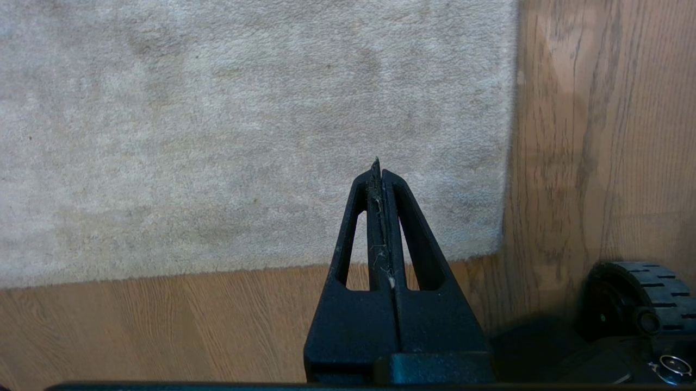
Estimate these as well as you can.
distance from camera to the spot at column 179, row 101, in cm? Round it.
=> Around 45 cm.
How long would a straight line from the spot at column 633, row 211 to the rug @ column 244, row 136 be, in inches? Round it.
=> Around 21 in.
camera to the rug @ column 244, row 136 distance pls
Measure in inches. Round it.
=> Around 18 in.
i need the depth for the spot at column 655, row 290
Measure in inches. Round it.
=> Around 16 in.
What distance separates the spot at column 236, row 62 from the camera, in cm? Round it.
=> Around 43 cm.
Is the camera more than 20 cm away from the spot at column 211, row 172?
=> Yes.
